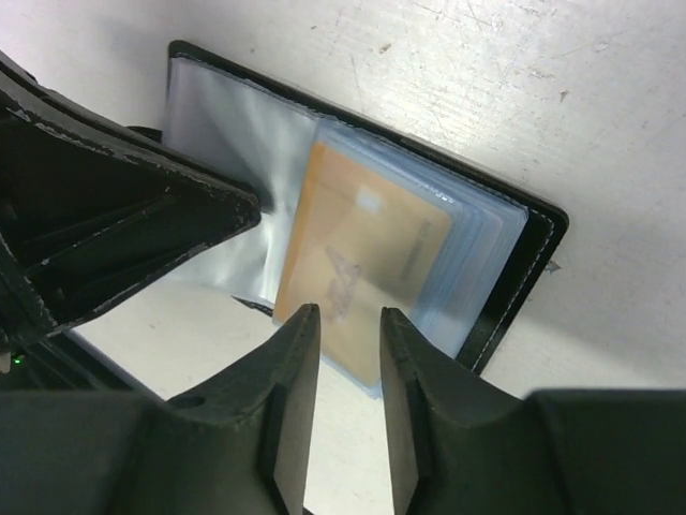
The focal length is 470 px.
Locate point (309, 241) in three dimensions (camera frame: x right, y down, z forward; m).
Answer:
(-0.013, -0.006, 0.177)

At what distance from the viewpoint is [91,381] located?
0.343 metres

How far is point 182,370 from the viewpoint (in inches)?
11.43

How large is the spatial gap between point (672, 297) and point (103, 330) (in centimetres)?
32.3

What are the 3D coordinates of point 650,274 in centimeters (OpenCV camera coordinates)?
(9.0, 0.5, 13.2)

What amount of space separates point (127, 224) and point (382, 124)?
0.290 ft

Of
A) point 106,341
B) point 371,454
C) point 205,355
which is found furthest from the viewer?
point 106,341

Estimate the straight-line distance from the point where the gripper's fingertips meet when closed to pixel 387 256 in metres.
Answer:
0.025

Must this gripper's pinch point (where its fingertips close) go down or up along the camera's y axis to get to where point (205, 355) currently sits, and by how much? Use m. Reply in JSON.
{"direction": "down", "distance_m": 0.038}

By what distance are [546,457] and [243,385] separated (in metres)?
0.060

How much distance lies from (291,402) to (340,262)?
0.299 ft

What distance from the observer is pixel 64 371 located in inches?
13.93

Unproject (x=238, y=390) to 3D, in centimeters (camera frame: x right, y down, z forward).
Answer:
(-1.8, 2.2, 7.9)

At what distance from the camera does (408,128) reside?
0.492ft

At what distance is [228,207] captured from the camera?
172 millimetres

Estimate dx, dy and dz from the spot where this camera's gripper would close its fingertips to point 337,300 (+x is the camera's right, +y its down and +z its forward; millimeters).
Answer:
(-4, -1, 30)

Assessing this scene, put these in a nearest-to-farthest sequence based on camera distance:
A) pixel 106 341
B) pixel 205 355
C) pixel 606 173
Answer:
pixel 606 173 → pixel 205 355 → pixel 106 341

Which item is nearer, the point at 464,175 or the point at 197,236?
the point at 464,175

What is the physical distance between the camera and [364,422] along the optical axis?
22.5 cm

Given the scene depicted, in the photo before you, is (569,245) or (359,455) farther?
(359,455)

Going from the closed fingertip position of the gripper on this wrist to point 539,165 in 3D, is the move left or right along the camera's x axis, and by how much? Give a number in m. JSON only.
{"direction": "right", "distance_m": 0.056}

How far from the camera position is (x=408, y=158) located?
0.148 m

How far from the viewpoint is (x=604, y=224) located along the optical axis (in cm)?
13.3

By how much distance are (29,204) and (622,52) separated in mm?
162

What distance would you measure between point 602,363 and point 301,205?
0.117m

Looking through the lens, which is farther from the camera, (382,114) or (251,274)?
(251,274)

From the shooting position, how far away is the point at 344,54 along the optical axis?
0.150 m
